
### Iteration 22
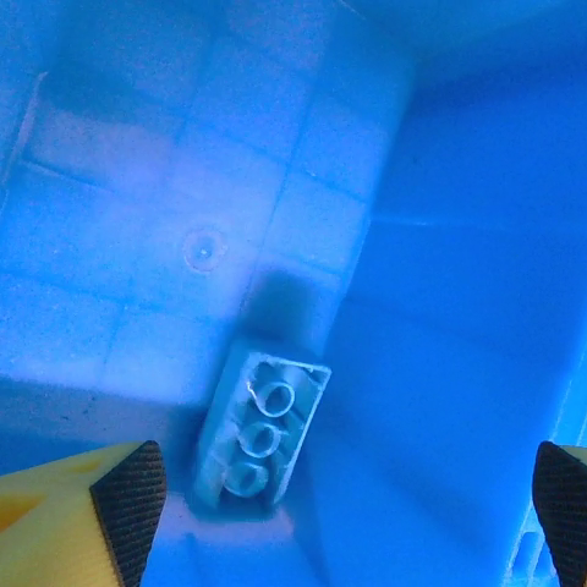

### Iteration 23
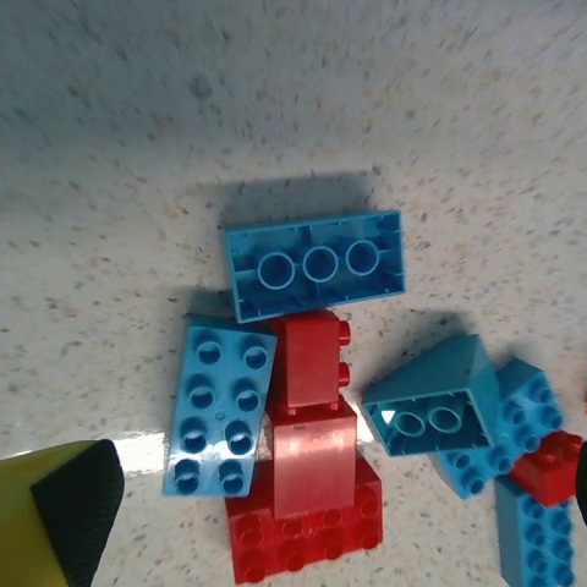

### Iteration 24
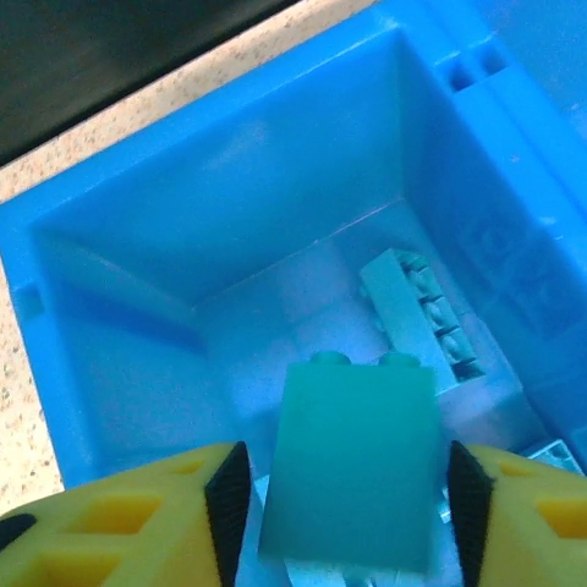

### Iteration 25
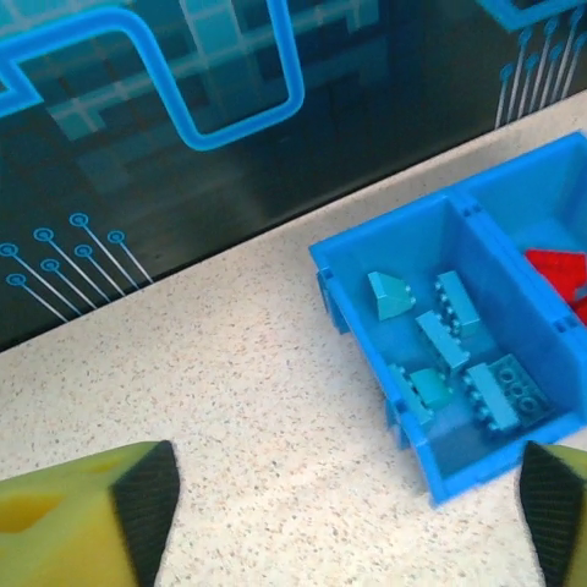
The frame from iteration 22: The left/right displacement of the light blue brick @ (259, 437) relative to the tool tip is 3.2 centimetres to the left.
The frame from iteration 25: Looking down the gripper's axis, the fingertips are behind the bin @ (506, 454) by 21.6 centimetres.
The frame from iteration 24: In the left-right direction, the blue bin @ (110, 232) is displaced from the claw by 8.4 centimetres to the left.
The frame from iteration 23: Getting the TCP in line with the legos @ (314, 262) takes 1.3 centimetres to the left and 0.4 centimetres up.
